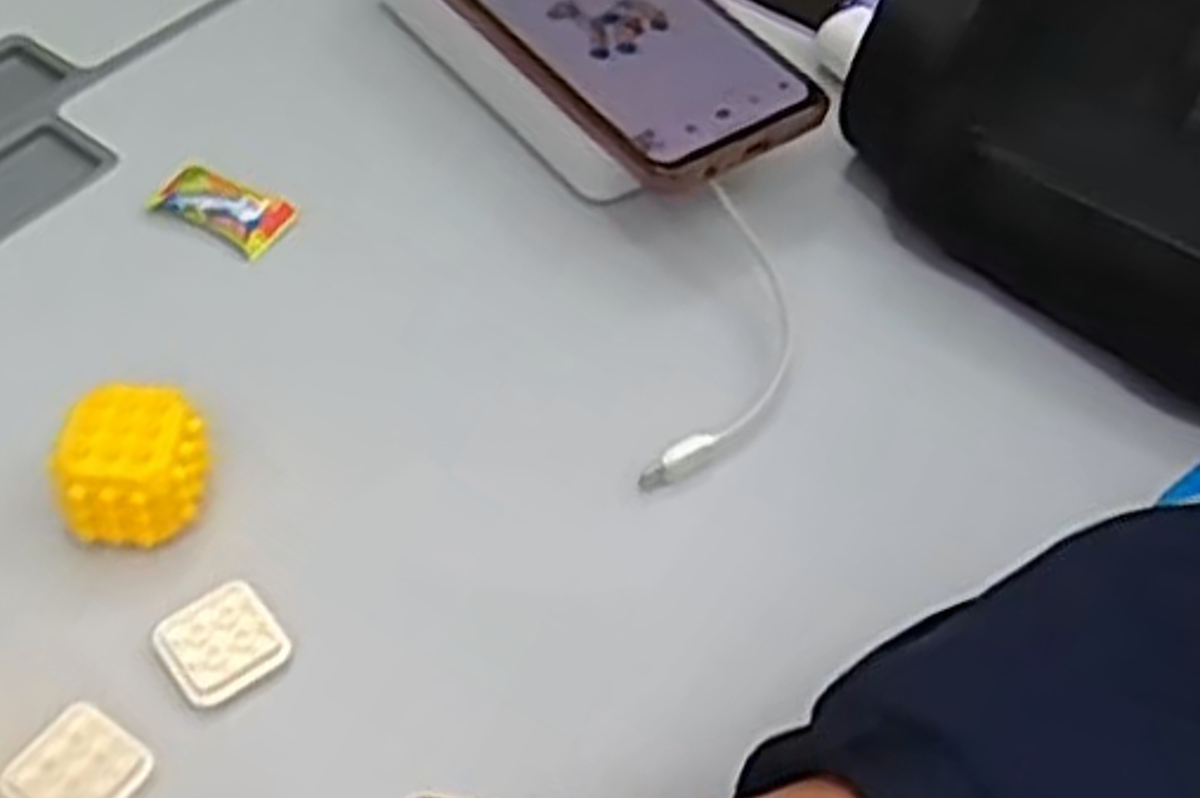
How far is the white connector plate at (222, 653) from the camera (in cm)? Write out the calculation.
Endpoints: (169, 679), (273, 612)
Actual size ≈ 3.2 cm
Size in pixels = √((273 − 169)² + (679 − 612)²) = 124 px
Focal length ≈ 1510 px
Distance = focal length × actual size / size in pixels = 1510 × 3.2 / 124 = 39.0 cm
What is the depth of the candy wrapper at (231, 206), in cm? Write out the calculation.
Endpoints: (166, 181), (282, 238)
Actual size ≈ 4.3 cm
Size in pixels = √((282 − 166)² + (238 − 181)²) = 129 px
Distance = focal length × actual size / size in pixels = 1510 × 4.3 / 129 = 50.3 cm
